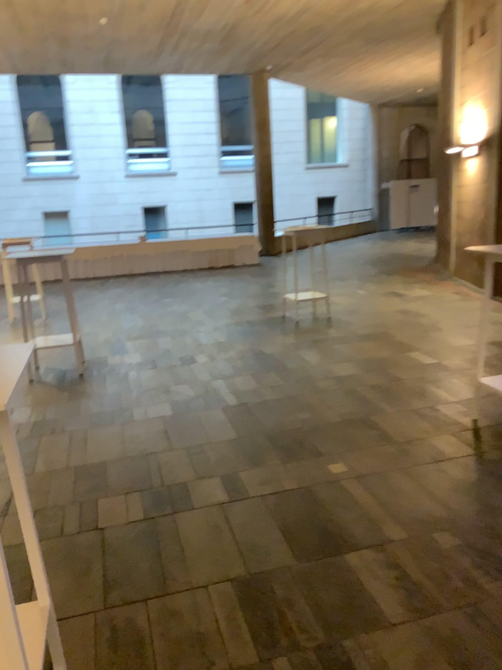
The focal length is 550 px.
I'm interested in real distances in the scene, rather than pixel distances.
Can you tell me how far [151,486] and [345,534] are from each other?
1129 mm

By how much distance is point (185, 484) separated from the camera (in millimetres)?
3133

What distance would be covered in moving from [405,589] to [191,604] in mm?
858

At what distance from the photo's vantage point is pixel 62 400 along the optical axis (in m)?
4.48

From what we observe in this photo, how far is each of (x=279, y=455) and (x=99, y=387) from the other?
200 centimetres

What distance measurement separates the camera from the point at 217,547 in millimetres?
2547

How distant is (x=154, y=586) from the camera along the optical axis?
2.31 m

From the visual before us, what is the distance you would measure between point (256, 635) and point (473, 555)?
3.37 ft

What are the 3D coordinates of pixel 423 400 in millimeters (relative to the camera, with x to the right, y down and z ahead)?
(1293, 542, 4125)

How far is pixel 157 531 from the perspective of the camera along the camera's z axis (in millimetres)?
2686

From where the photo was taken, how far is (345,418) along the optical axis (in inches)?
153

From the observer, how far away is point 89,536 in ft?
8.71

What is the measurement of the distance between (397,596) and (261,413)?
199cm

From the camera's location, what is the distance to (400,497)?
113 inches

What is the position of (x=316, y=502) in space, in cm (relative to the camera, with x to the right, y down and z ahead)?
(34, 91, 288)

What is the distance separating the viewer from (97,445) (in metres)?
3.68

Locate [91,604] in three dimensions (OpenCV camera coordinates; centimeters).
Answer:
(-63, 111, 222)
